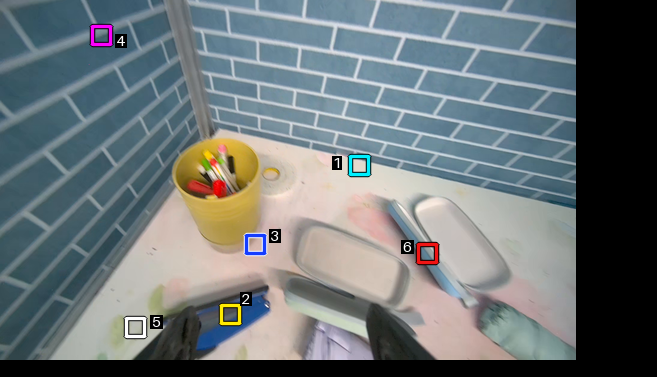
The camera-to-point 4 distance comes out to thirty-one centimetres.
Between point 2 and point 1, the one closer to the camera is point 2.
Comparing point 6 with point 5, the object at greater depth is point 6.
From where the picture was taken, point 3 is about thirty-eight centimetres away.
